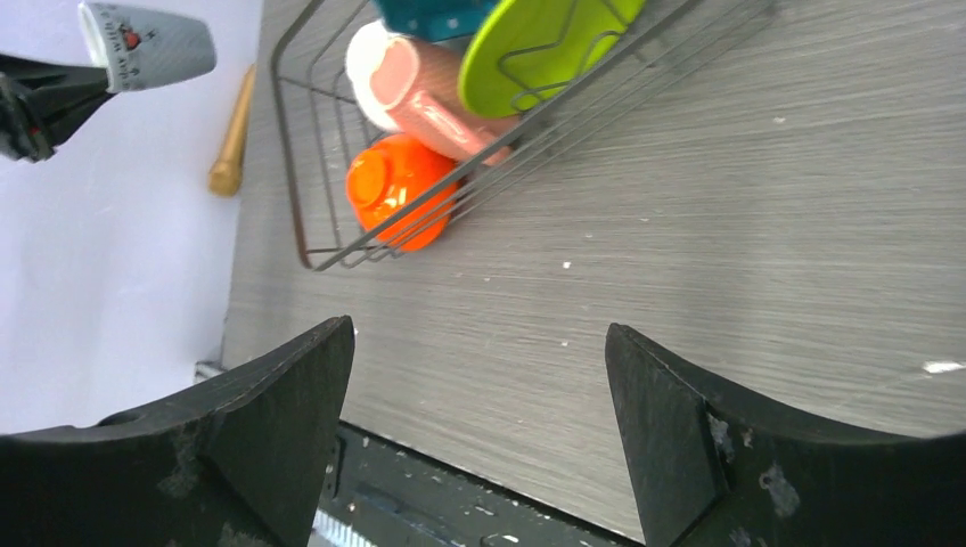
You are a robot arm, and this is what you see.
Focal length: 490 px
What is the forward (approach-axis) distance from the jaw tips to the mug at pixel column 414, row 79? 23.5cm
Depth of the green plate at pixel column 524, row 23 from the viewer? 29.3cm
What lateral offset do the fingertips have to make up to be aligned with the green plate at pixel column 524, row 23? right: 2.5cm
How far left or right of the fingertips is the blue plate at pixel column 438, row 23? left: 3.7cm
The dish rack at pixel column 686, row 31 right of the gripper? yes
